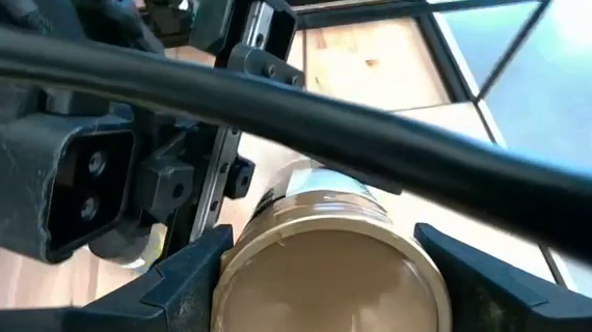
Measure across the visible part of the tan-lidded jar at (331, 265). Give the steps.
Actual size ≈ 5.0 cm
Opposite edges: (221, 265), (433, 265)
Size in the image = 433 − 221 = 212 px
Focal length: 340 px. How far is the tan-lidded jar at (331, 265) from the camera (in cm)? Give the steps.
Depth = focal length × actual size ÷ size in the image = 340 × 5.0 ÷ 212 = 8.0 cm
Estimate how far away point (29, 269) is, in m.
0.35
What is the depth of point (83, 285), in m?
0.35
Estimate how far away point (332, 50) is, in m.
0.48
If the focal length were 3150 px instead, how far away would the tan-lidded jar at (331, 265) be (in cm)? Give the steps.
Depth = focal length × actual size ÷ size in the image = 3150 × 5.0 ÷ 212 = 74.3 cm
